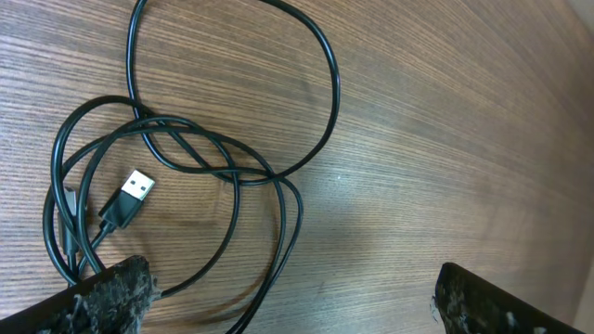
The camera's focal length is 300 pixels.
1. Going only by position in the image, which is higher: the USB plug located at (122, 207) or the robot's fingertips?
The USB plug located at (122, 207).
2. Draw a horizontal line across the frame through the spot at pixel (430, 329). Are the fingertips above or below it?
Above.
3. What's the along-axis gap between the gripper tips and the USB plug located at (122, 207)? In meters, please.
0.060 m.
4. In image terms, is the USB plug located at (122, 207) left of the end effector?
Yes.
